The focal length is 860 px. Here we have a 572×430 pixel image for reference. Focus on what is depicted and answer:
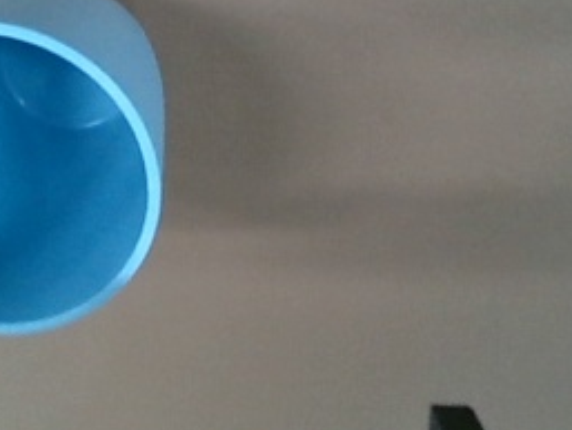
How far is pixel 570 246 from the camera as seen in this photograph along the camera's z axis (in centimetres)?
32.9

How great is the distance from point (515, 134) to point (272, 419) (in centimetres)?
15.0

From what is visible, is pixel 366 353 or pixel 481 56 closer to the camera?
pixel 481 56

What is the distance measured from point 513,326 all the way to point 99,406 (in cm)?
16.7

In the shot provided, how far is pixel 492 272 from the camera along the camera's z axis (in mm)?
333

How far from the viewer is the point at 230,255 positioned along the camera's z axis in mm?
325

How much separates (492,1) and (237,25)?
8.6 centimetres

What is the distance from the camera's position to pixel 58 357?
34.4cm

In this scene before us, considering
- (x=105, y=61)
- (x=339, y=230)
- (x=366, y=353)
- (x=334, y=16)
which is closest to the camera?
(x=105, y=61)

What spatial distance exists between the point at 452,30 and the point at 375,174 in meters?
0.059

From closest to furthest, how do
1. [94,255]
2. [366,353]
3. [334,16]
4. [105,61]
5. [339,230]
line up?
[105,61]
[94,255]
[334,16]
[339,230]
[366,353]

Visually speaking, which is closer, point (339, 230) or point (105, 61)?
point (105, 61)

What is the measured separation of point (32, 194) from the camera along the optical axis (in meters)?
0.261

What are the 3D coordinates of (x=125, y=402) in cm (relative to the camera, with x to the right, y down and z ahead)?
(-6.5, 7.4, 35.4)

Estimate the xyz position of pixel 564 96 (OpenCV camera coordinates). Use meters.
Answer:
(0.097, -0.042, 0.302)

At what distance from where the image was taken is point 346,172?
1.024 ft

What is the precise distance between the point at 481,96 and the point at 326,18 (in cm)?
6.2

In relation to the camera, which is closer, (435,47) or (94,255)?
(94,255)

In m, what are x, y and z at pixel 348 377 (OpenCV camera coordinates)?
(0.024, 0.063, 0.352)

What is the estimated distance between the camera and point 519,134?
1.011 ft

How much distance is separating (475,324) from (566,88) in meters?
0.098

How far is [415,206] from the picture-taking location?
319 millimetres

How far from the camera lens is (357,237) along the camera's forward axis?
324 mm
